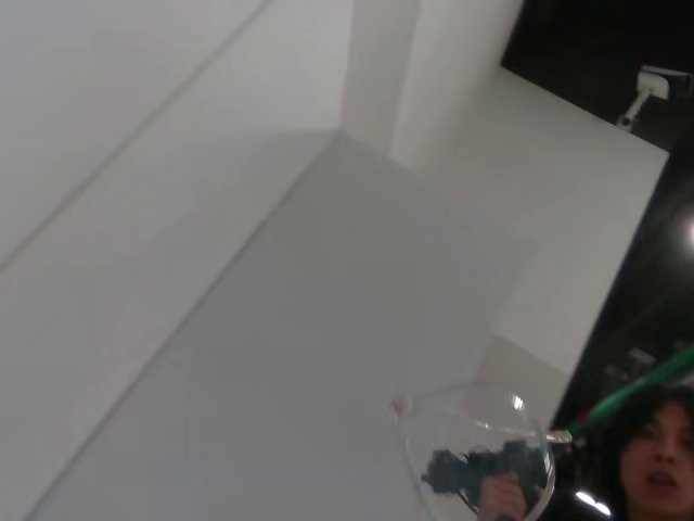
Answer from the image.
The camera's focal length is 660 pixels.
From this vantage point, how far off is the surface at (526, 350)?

217.1cm.

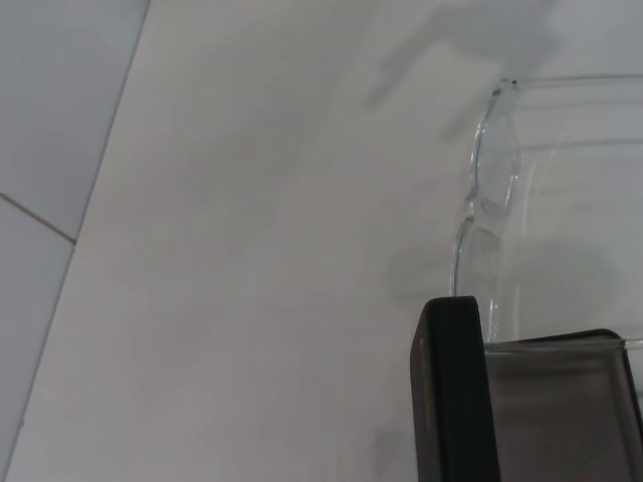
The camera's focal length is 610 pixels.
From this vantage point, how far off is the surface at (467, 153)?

34.5cm.

